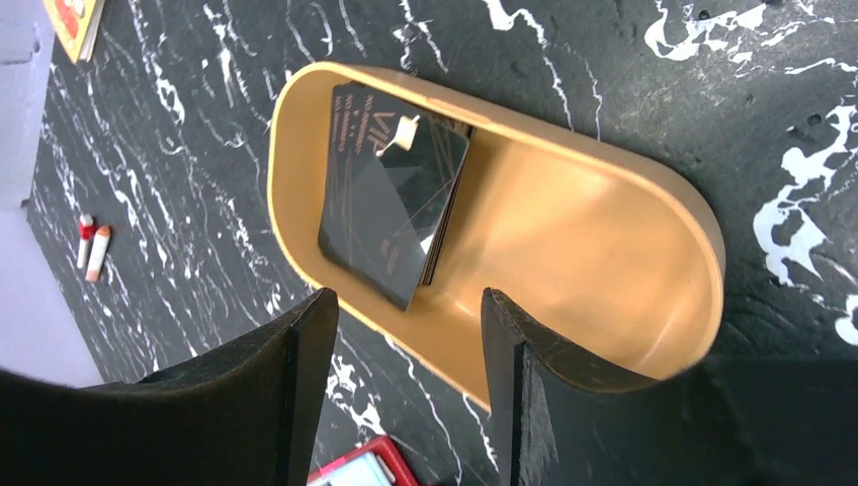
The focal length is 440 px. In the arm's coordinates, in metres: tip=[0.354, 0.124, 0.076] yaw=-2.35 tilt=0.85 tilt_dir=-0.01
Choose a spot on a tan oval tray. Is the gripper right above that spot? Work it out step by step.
Tan oval tray: at (607, 253)
Going straight down, the gripper lands at: (495, 254)
Gap right in the picture ≈ 0.047 m
Gap up in the picture ≈ 0.010 m
Picture right, in the arm's axes = (cos(yaw), sin(yaw)) = (cos(-2.35), sin(-2.35)) = (-0.703, -0.711)
Picture up, in the arm's axes = (-sin(yaw), cos(yaw)) = (0.711, -0.703)
Move = gap right × picture right + gap up × picture up = 0.047 × (-0.703, -0.711) + 0.010 × (0.711, -0.703) = (-0.026, -0.040) m
Goal = tip + move = (0.354, 0.124) + (-0.026, -0.040) = (0.328, 0.084) m
Distance to move = √((-0.026)² + (-0.040)²) = 0.048 m
Lined up (within 0.02 m)? 0.048 ≥ 0.02, so no
